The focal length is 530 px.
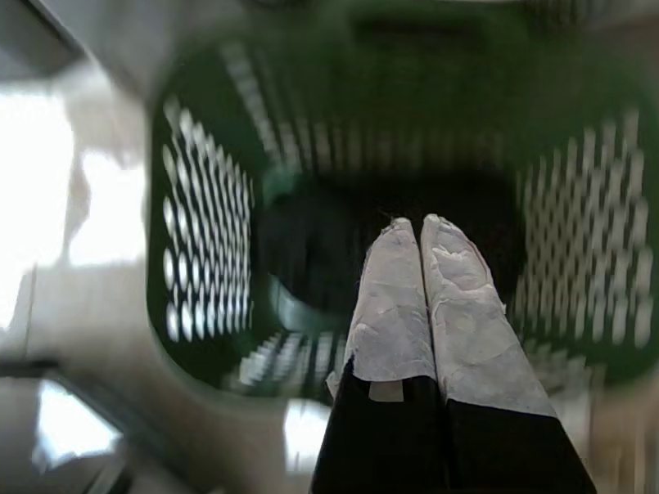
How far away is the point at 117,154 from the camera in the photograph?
0.71 m

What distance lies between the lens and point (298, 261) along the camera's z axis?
0.66 m

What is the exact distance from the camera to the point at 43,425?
0.46 m

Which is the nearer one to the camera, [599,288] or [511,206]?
[599,288]

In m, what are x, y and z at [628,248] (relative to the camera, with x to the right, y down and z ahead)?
(0.254, 0.001, 0.440)

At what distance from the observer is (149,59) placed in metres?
0.54

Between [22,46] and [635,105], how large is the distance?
0.61 metres

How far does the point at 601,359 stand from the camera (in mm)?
451

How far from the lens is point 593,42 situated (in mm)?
396

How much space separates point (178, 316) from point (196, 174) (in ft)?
0.41

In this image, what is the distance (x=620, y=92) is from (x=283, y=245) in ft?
1.30

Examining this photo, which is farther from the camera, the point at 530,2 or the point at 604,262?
the point at 604,262

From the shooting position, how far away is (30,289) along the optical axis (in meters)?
0.68

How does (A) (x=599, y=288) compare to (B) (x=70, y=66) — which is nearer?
(A) (x=599, y=288)

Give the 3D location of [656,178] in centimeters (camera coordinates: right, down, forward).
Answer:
(25.9, -5.4, 40.8)

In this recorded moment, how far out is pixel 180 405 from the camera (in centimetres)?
65.4

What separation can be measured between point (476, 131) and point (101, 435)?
446mm

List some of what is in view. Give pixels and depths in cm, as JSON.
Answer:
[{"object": "green laundry basket", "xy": [606, 231], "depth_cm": 46.9}]
